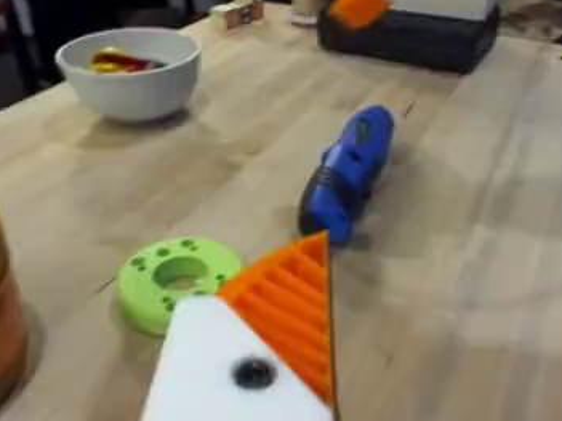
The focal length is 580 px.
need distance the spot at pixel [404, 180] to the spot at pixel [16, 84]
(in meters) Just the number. 3.170
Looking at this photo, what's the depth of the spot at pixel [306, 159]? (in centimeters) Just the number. 58.9
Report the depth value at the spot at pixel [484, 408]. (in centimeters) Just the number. 33.4
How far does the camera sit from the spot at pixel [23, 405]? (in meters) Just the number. 0.347
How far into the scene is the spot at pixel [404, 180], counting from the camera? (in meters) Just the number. 0.552
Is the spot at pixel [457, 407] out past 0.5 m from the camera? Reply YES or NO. NO.
